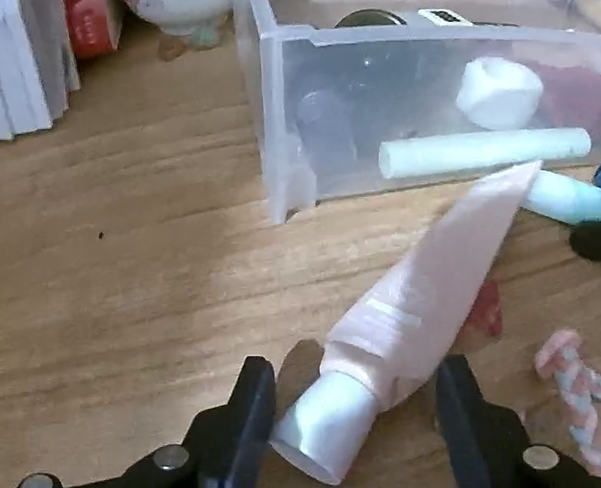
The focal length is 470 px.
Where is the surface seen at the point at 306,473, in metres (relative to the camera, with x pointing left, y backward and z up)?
(0.000, -0.110, -0.059)

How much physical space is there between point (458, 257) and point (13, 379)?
16.0 cm

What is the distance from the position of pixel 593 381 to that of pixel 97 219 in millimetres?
199

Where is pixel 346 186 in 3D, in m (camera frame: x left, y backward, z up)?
(-0.018, -0.181, 0.023)

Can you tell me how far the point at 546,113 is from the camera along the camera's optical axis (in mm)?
170

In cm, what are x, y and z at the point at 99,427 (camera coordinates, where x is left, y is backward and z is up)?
(6.4, -12.8, -5.6)

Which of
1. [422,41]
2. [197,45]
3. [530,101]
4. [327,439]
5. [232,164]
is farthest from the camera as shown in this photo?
[197,45]

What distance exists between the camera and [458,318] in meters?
0.14

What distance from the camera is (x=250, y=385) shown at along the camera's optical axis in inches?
4.12

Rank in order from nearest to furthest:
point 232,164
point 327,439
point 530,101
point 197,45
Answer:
point 327,439 → point 530,101 → point 232,164 → point 197,45

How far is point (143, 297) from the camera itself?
160mm

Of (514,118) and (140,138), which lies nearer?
(514,118)

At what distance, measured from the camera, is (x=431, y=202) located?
0.19 m

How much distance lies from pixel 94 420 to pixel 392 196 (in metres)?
0.14

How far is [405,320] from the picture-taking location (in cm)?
13.1

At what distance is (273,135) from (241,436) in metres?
0.10

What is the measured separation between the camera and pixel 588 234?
156 millimetres

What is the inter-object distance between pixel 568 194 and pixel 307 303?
115mm

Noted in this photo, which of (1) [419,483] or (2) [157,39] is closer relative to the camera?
(1) [419,483]

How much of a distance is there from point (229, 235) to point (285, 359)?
56mm

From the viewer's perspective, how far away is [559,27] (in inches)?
11.81

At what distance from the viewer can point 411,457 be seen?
0.12 m
